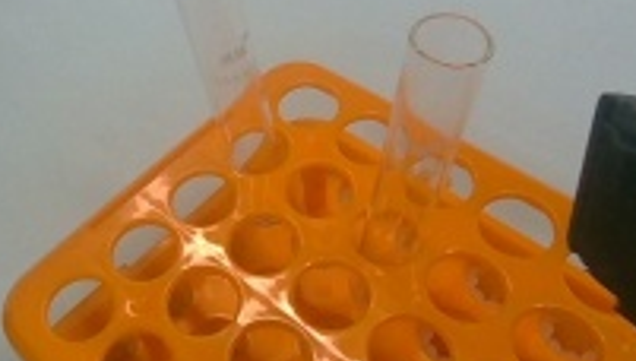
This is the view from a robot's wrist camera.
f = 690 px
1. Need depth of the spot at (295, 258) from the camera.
7.1 in
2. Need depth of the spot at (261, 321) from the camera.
6.6 in
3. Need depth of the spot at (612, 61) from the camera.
11.3 in
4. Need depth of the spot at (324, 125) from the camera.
8.1 in
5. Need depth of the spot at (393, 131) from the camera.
6.0 in
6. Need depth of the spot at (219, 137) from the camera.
8.0 in
